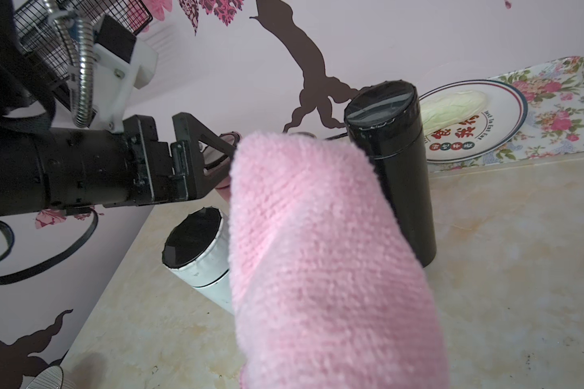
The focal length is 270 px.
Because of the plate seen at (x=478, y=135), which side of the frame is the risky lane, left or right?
right
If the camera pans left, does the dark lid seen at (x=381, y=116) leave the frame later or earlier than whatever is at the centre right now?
earlier
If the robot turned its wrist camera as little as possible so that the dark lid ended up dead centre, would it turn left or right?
right
